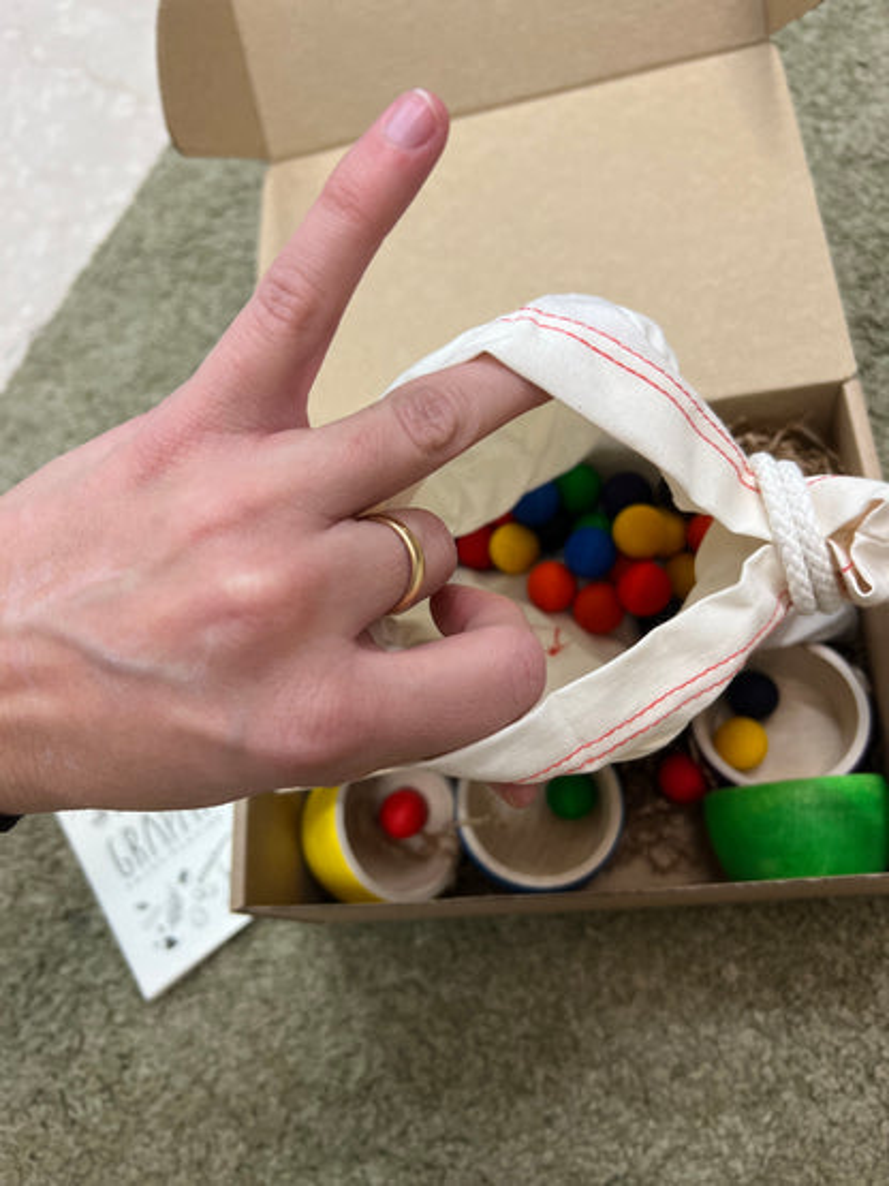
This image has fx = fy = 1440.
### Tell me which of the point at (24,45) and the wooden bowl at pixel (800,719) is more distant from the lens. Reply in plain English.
The point at (24,45) is more distant.

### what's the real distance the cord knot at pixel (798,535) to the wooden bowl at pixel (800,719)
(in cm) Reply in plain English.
It's about 13.9cm.

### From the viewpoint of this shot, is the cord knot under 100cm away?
Yes

